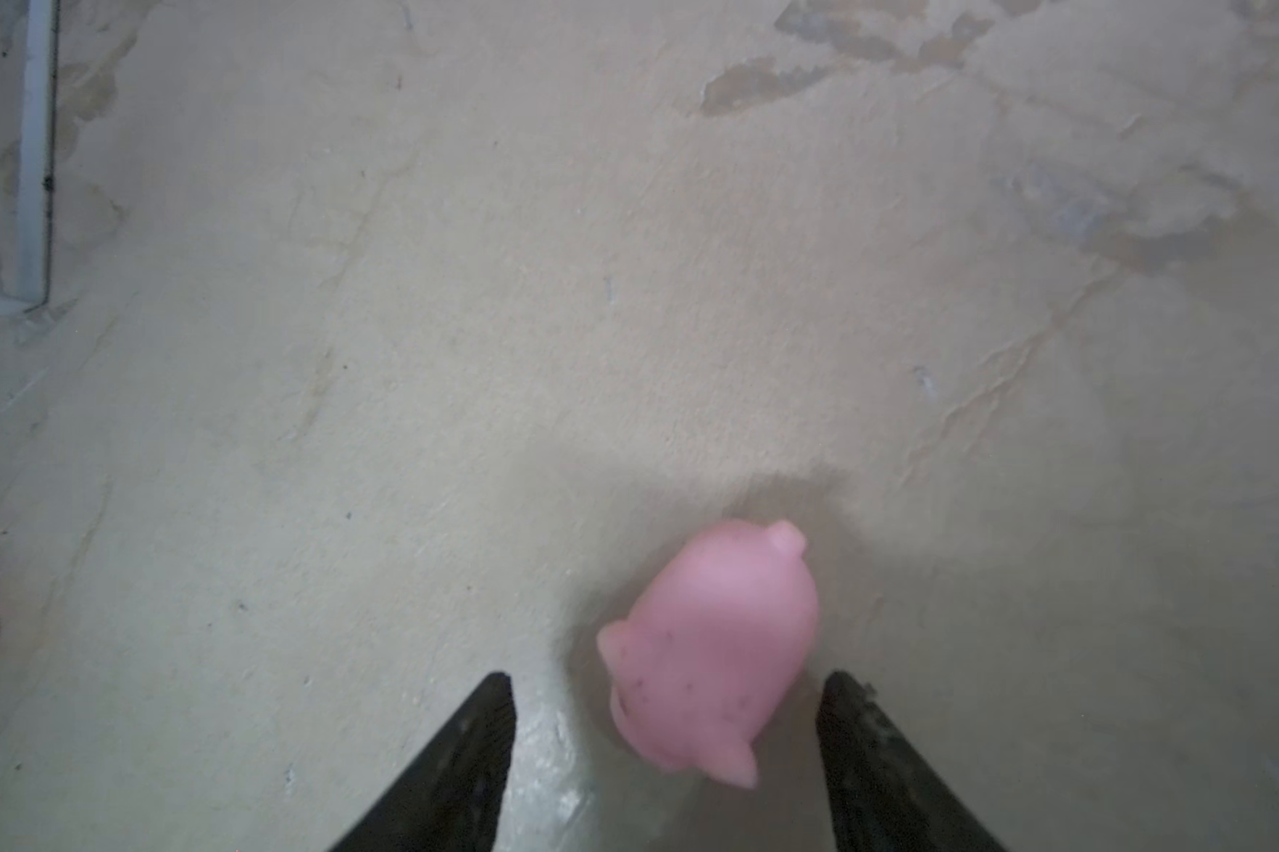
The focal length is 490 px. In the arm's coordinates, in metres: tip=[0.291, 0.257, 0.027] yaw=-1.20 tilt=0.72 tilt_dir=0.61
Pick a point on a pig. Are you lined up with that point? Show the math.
Pig: pixel (706, 650)
Going straight down, the gripper lands at: (662, 707)
Gap right in the image ~ 0.010 m
Gap up in the image ~ 0.012 m
Image right, in the arm's axes = (cos(yaw), sin(yaw)) = (cos(-1.20), sin(-1.20)) = (0.362, -0.932)
Image up, in the arm's axes = (-sin(yaw), cos(yaw)) = (0.932, 0.362)
Move = gap right * image right + gap up * image up = 0.010 * (0.362, -0.932) + 0.012 * (0.932, 0.362) = (0.015, -0.005) m
Target = tip + move = (0.291, 0.257) + (0.015, -0.005) = (0.306, 0.252) m
Distance to move = sqrt(0.015**2 + (-0.005)**2) = 0.016 m
Lined up (within 0.02 m)? 0.016 < 0.02, so yes
